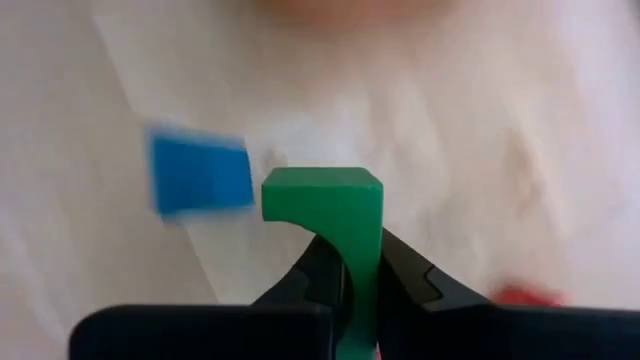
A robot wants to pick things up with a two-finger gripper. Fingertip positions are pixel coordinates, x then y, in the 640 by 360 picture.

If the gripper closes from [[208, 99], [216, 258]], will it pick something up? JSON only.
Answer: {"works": true}

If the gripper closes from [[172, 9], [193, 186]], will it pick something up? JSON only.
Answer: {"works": false, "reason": "finger_hits_object"}

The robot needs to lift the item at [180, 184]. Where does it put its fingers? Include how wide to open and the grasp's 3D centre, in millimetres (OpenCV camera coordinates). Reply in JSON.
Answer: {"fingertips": [[192, 89], [213, 268]], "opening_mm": 73, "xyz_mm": [-48, -1, 130]}

